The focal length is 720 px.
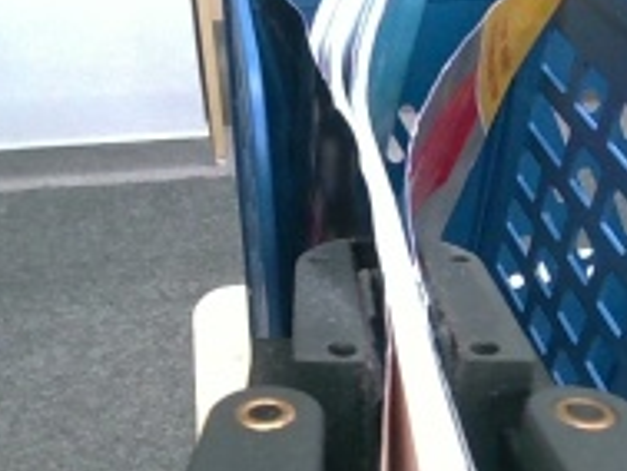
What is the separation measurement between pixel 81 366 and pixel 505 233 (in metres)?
1.082

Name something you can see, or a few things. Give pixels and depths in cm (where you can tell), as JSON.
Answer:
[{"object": "blue lattice dividers", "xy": [618, 194], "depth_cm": 17.0}, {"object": "magazine", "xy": [422, 409]}]

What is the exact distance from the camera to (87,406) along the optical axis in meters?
1.129

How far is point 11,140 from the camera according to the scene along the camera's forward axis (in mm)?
1558

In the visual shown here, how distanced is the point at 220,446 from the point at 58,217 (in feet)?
5.001

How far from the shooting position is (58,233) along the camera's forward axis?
1.458 meters

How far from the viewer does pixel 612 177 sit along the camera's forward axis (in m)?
0.169

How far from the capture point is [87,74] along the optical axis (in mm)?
1488

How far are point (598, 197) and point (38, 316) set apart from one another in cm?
125.0

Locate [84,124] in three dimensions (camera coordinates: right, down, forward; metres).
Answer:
(-0.494, -0.239, 1.558)

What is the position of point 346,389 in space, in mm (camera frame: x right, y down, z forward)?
(4, 17, 79)

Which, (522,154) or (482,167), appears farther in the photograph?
(482,167)

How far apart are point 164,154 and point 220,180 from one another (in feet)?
0.471

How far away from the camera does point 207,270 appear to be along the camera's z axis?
137.2 cm

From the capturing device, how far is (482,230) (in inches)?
9.80

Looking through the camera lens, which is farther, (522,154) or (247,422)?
(522,154)

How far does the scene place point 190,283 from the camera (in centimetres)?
134.5

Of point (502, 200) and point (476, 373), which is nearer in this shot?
point (476, 373)
